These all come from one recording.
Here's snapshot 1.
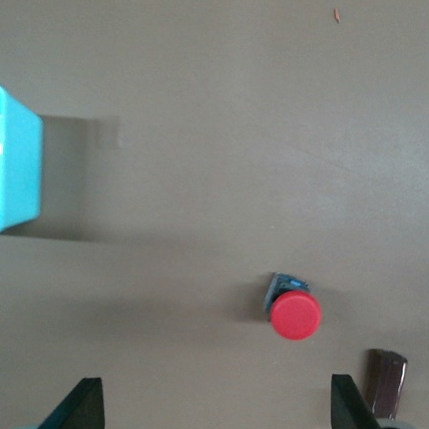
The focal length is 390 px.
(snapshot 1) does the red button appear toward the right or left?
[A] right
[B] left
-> [A]
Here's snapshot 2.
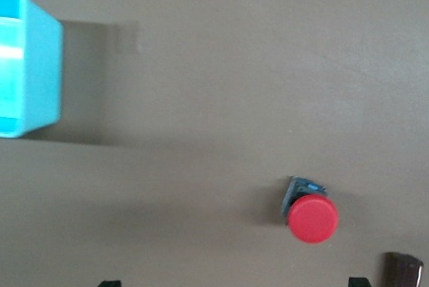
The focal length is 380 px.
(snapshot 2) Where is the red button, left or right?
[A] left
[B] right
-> [B]
